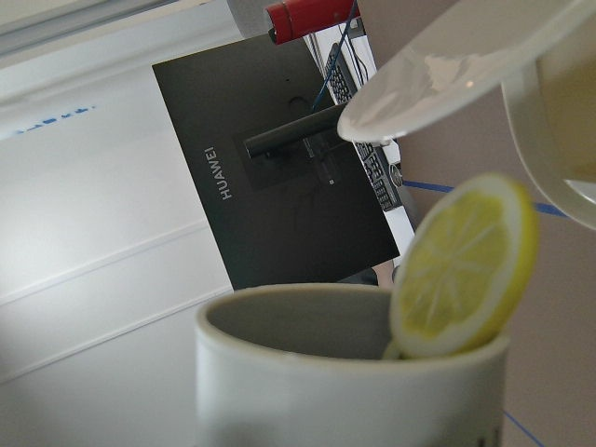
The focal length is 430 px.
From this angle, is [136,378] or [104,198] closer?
[104,198]

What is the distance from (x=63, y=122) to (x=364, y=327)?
2543 mm

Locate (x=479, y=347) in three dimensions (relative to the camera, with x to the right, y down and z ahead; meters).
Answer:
(0.045, 0.031, 0.107)

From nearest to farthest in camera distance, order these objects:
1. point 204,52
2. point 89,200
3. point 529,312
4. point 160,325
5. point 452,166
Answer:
1. point 529,312
2. point 452,166
3. point 204,52
4. point 89,200
5. point 160,325

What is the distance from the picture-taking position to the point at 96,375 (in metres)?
2.494

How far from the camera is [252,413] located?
92mm

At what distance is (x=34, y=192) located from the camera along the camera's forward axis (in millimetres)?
2298

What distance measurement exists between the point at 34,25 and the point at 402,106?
618 mm

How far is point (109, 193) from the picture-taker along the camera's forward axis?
2.388 metres

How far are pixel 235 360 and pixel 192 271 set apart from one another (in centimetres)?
254.9

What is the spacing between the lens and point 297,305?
6.09 inches

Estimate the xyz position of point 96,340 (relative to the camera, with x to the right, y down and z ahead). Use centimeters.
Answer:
(-116.4, 67.9, 247.0)

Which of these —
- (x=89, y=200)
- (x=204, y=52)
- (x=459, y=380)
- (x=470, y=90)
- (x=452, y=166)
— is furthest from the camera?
(x=89, y=200)

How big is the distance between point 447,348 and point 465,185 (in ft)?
0.234

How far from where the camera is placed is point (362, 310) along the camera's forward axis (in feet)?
0.519

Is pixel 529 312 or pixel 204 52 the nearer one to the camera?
pixel 529 312

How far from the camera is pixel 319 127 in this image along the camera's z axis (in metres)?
0.757

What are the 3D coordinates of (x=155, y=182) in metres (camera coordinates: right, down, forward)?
(-0.811, -0.227, 2.440)

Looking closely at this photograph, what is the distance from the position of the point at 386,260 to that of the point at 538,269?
1.141ft

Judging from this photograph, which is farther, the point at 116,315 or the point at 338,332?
the point at 116,315

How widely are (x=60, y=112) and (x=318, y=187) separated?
1.910 m

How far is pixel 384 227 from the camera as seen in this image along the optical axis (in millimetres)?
818

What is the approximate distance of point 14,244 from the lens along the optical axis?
7.578ft
